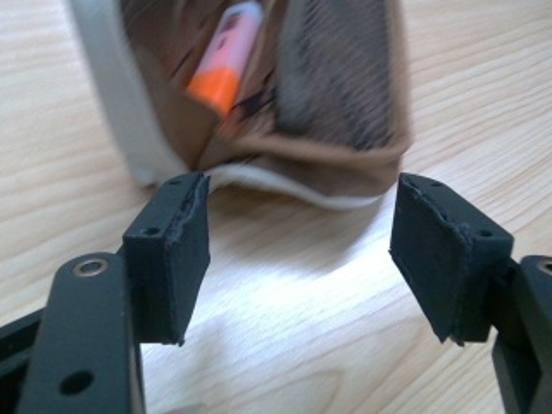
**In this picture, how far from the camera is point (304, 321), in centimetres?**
Around 14.0 centimetres.

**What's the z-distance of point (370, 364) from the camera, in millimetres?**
Around 133 millimetres.

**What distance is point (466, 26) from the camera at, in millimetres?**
Around 290 millimetres.

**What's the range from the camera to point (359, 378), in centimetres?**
Around 13.0 centimetres.

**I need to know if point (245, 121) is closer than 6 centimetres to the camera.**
No.

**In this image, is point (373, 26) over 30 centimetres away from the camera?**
No.

